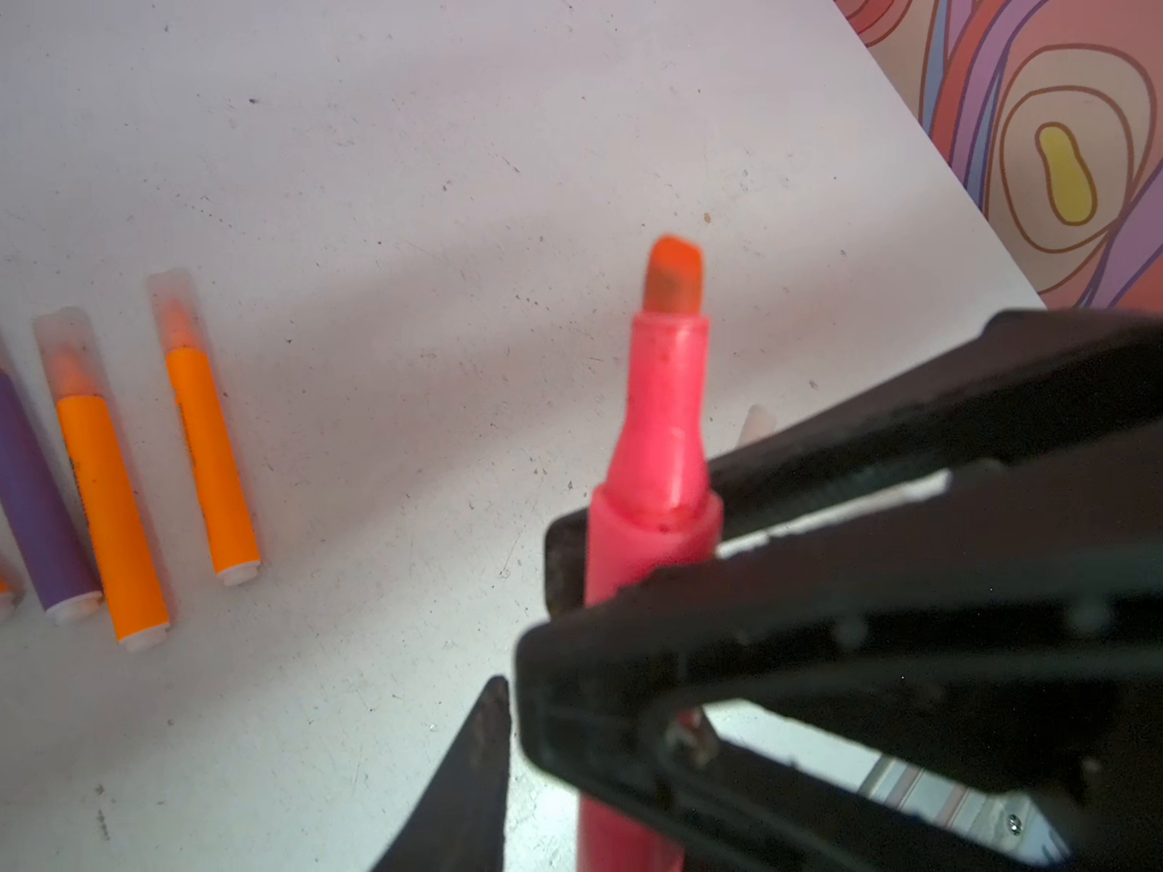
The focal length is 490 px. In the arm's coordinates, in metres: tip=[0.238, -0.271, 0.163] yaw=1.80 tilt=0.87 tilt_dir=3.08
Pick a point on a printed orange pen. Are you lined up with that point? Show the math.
Printed orange pen: pixel (64, 328)
Where the gripper would land if lowered straight down: (474, 658)
Offset right in the picture ≈ -0.180 m
Offset up in the picture ≈ 0.124 m
Picture right, in the arm's axes = (cos(yaw), sin(yaw)) = (cos(1.80), sin(1.80)) = (-0.227, 0.974)
Picture up, in the arm's axes = (-sin(yaw), cos(yaw)) = (-0.974, -0.227)
Move = offset right × picture right + offset up × picture up = -0.180 × (-0.227, 0.974) + 0.124 × (-0.974, -0.227) = (-0.080, -0.203) m
Target = tip + move = (0.238, -0.271) + (-0.080, -0.203) = (0.158, -0.474) m
Distance to move = √((-0.080)² + (-0.203)²) = 0.218 m
Lined up (within 0.02 m)? 0.218 ≥ 0.02, so no
